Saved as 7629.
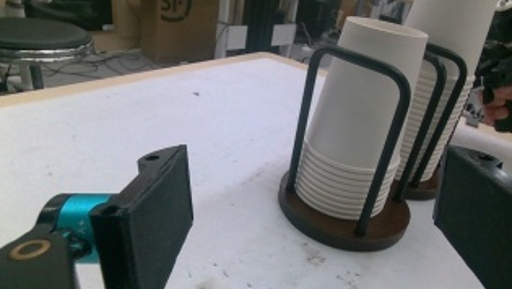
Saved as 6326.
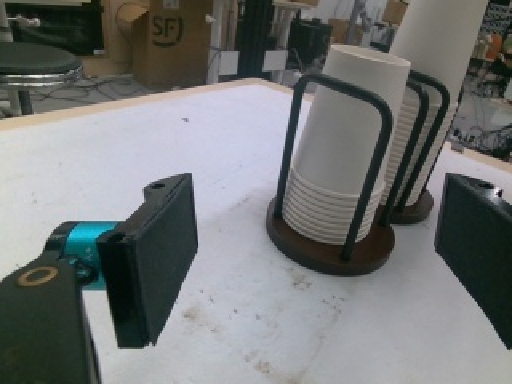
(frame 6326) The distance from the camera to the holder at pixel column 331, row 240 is 254mm.
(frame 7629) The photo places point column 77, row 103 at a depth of 397mm.
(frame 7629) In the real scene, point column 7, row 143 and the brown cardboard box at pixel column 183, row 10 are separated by 2443mm, point to point.
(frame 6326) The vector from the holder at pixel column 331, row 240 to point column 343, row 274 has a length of 26mm.
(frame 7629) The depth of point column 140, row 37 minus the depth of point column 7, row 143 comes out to 2462mm.
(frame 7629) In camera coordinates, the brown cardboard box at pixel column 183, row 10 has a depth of 2549mm.
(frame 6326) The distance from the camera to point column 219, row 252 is 254mm.
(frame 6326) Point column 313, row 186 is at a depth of 242mm.
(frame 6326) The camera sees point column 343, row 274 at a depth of 245mm.
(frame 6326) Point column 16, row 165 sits 316mm from the camera.
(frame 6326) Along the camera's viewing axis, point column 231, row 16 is 2286mm out.
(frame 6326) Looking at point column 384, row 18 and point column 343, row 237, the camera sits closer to point column 343, row 237.
